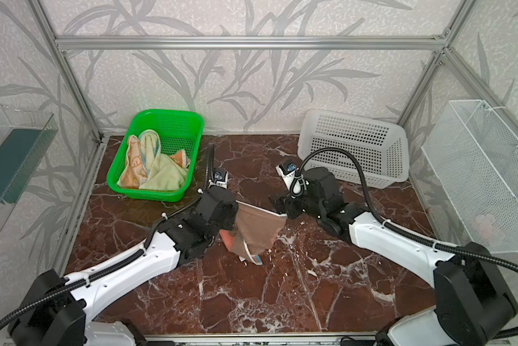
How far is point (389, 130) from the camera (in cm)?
113.8
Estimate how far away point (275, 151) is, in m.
1.193
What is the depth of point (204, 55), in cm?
102.8
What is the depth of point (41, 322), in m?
0.444
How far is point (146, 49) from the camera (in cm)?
101.3
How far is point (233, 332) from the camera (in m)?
0.796
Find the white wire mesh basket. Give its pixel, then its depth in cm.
(516, 210), 61.5 cm
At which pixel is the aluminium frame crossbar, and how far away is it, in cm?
(441, 42), 96.0 cm
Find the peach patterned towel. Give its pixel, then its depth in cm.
(134, 173), 103.3 cm
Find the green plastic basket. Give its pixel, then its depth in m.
(182, 130), 1.154 m
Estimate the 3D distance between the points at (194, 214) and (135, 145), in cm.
53.4
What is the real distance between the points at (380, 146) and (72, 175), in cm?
112.9
